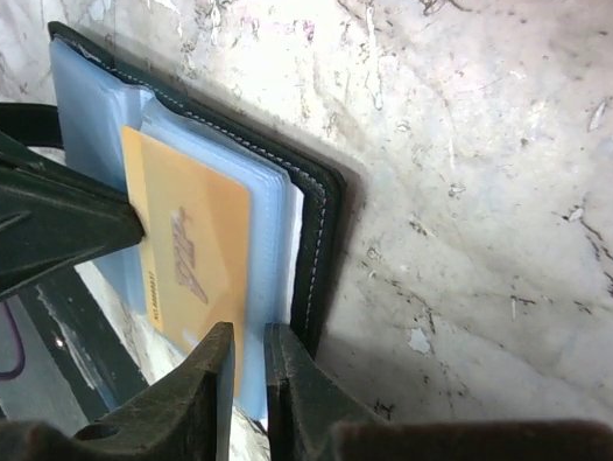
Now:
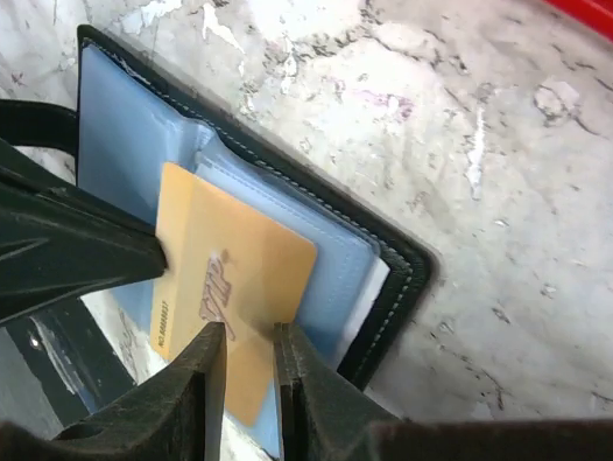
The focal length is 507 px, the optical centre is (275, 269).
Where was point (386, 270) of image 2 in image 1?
[302, 196]
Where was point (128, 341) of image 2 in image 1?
[129, 327]
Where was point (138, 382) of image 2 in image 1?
[143, 371]
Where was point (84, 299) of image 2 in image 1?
[91, 290]
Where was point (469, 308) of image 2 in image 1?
[390, 227]
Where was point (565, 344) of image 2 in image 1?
[479, 247]
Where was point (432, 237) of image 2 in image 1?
[348, 158]
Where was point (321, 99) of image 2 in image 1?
[242, 42]
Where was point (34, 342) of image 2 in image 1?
[58, 342]
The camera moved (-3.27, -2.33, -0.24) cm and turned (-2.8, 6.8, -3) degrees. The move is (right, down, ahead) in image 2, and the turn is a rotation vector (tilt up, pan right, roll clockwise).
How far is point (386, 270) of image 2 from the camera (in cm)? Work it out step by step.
Match in image 1: (302, 196)
Lens distortion: small
Corrected for the turn = (302, 196) rotated by (2.8, -6.8, 3) degrees = (246, 170)
Parallax in x = 246 − 386 = -140 px
Pixels from centre = 246 − 275 = -29 px
Depth = (focal length × move right − pixels from centre × move ahead) ÷ parallax = (507 × (-3.27) − (-29) × (-0.24)) ÷ (-140) = (-1657.89 − 6.96) ÷ (-140) = -1664.85 ÷ (-140) = 11.9 cm
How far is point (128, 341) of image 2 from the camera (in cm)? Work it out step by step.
Match in image 1: (129, 327)
Lens distortion: small
Corrected for the turn = (129, 327) rotated by (2.8, -6.8, 3) degrees = (60, 294)
Parallax in x = 60 − 128 = -68 px
Pixels from centre = 60 − 275 = -215 px
Depth = (focal length × move right − pixels from centre × move ahead) ÷ parallax = (507 × (-3.27) − (-215) × (-0.24)) ÷ (-68) = (-1657.89 − 51.6) ÷ (-68) = -1709.49 ÷ (-68) = 25.1 cm
